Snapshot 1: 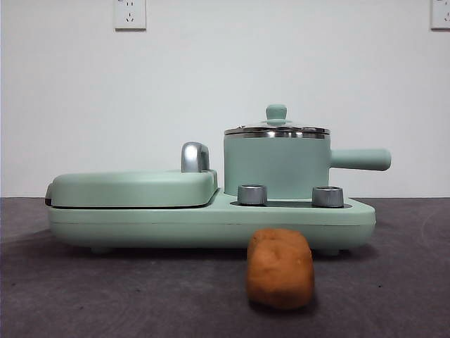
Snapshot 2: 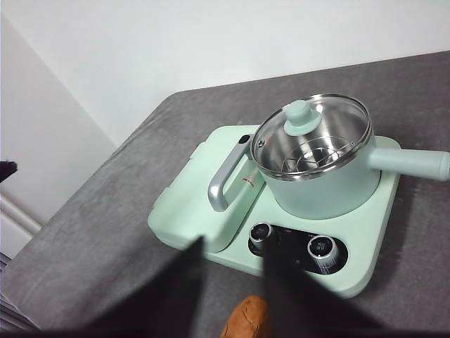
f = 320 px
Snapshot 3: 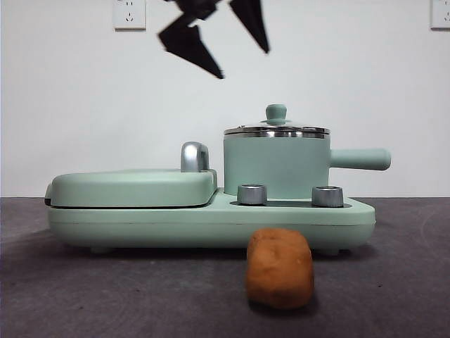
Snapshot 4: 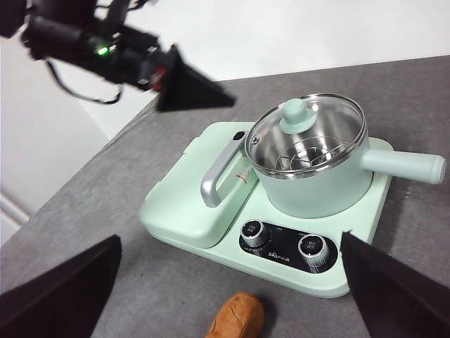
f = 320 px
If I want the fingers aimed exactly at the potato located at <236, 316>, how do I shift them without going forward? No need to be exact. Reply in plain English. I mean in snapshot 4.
Needs 1 centimeter to the right and 23 centimeters down to point at the potato located at <236, 316>.
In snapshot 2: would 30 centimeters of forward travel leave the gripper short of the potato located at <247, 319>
No.
